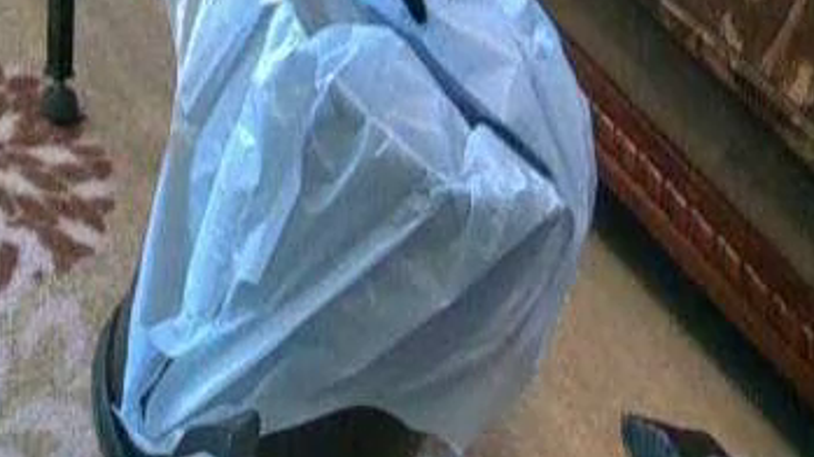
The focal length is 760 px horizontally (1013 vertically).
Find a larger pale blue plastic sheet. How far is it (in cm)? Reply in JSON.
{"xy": [372, 208], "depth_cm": 34.8}
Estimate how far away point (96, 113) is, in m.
0.689
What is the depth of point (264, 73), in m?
0.348
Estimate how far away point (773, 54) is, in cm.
79.4
